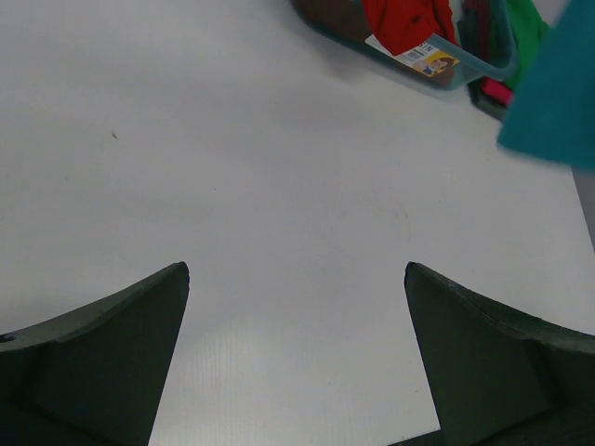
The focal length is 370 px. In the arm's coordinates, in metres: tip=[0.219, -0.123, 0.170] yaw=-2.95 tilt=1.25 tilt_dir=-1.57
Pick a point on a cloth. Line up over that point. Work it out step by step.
Cloth: at (402, 23)
Where the gripper would land: (188, 312)
Error right in the picture ≈ 0.164 m
Error up in the picture ≈ 0.285 m
Picture right, in the arm's axes = (cos(yaw), sin(yaw)) = (cos(-2.95), sin(-2.95)) = (-0.982, -0.190)
Picture up, in the arm's axes = (-sin(yaw), cos(yaw)) = (0.190, -0.982)
Move = error right * picture right + error up * picture up = 0.164 * (-0.982, -0.190) + 0.285 * (0.190, -0.982) = (-0.107, -0.311) m
New position = tip + move = (0.219, -0.123) + (-0.107, -0.311) = (0.112, -0.434) m
Distance to move = sqrt((-0.107)^2 + (-0.311)^2) = 0.329 m
Lined up to begin with (within 0.02 m)? 0.329 >= 0.02, so no
